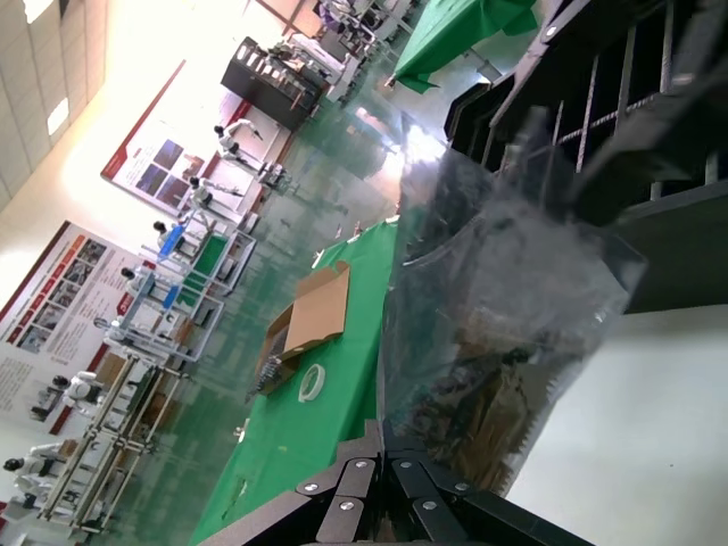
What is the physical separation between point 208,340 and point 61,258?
259.2 centimetres

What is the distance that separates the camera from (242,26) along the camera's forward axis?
24.562ft

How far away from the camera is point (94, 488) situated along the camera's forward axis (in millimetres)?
5739

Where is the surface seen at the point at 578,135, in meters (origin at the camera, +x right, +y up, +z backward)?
(0.240, 0.149, -0.488)

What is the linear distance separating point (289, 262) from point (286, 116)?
3667 mm

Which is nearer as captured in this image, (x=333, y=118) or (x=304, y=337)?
(x=304, y=337)

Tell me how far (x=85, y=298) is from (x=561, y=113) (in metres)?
7.67

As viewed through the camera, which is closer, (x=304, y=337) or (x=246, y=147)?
(x=304, y=337)

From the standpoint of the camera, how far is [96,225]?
6.91m

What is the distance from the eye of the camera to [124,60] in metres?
7.20

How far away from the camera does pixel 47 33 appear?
5299 millimetres

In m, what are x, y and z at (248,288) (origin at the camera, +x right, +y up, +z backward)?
(-1.525, -0.236, -6.063)

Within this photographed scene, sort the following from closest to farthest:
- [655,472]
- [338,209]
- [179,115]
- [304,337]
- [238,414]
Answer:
[655,472] → [304,337] → [238,414] → [338,209] → [179,115]

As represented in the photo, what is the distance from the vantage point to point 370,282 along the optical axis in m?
1.09

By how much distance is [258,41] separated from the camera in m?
7.56

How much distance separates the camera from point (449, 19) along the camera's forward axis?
160.2 cm

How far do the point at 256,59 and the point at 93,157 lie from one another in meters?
3.01
